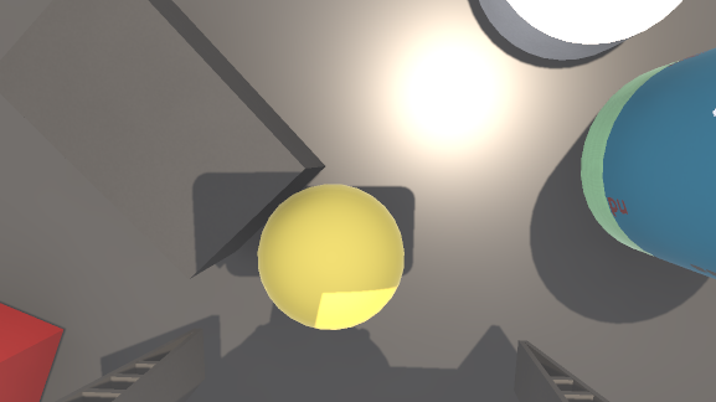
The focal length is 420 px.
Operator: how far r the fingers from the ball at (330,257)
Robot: Something like 4.2 cm.
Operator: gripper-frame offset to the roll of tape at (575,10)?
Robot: About 6.0 cm to the right, 10.1 cm up and 0.4 cm forward.
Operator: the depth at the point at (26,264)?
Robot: Roughly 15.1 cm from the viewpoint.
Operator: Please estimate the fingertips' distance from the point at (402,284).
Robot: The fingertips are 3.1 cm from the point at (402,284).
